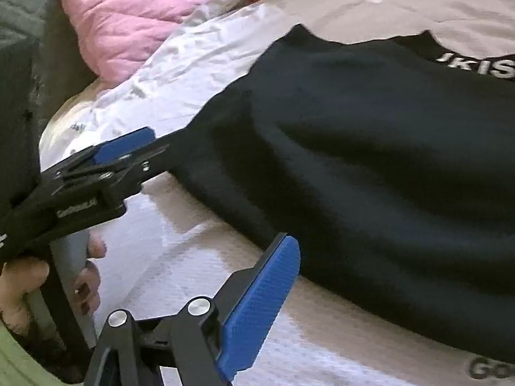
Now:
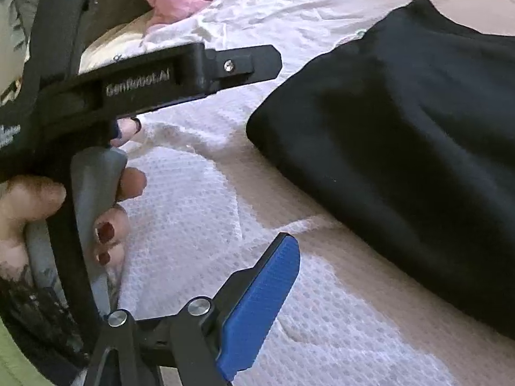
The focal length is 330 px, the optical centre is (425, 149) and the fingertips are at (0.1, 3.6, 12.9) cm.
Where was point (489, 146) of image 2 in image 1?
[336, 148]
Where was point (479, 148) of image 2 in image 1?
[328, 152]
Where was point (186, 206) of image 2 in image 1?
[131, 232]
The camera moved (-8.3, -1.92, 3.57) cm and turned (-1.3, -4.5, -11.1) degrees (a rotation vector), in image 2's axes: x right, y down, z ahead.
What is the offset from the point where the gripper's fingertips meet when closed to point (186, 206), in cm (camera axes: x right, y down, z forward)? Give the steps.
Match in image 1: (131, 232)
Lens distortion: too large to triangulate
Estimated depth ≈ 16.9 cm
Right of the camera ≈ -15.4 cm
Down from the camera ≈ 3.7 cm
Offset = (right, down, depth) - fingertips = (-15.4, 3.7, 16.9) - (0.1, 3.6, 12.9) = (-15.5, 0.1, 4.0) cm
Between the fingers? no
